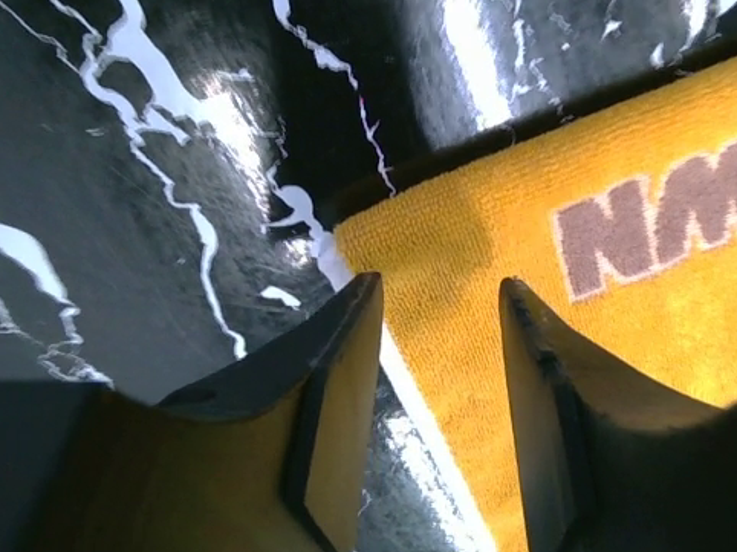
**Question:** Do you know how far the fingertips are from the towel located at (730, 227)? Use a full sentence.
**Answer:** The towel is located 9.0 cm from the end effector's fingertips.

